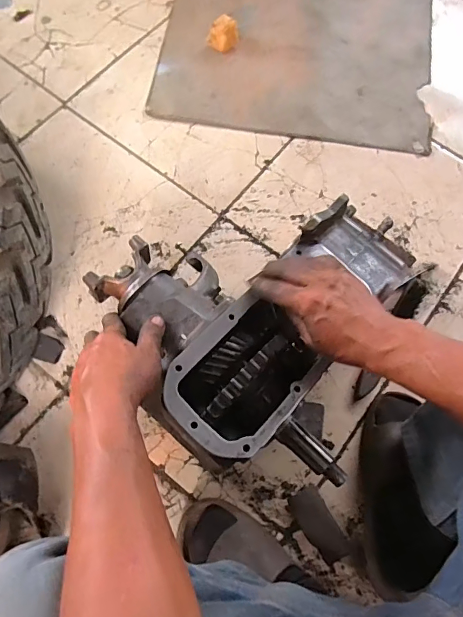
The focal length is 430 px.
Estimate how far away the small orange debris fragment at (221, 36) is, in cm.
90.2
